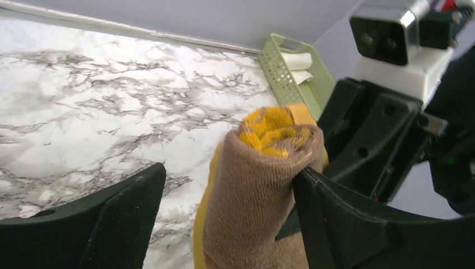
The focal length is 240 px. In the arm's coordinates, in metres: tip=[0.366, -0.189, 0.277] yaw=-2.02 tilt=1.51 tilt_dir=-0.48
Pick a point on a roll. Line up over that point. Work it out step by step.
Roll: pixel (255, 190)
Going straight down, the gripper lands at: (227, 167)
Gap right in the picture ≈ 0.004 m
Gap up in the picture ≈ -0.022 m
Picture right, in the arm's axes = (cos(yaw), sin(yaw)) = (cos(-2.02), sin(-2.02)) = (-0.434, -0.901)
Picture up, in the arm's axes = (-sin(yaw), cos(yaw)) = (0.901, -0.434)
Move = gap right * picture right + gap up * picture up = 0.004 * (-0.434, -0.901) + (-0.022) * (0.901, -0.434) = (-0.022, 0.006) m
Target = tip + move = (0.366, -0.189) + (-0.022, 0.006) = (0.344, -0.183) m
Length of the move = sqrt((-0.022)^2 + 0.006^2) = 0.023 m
Already lined up (within 0.02 m)? 0.023 >= 0.02, so no
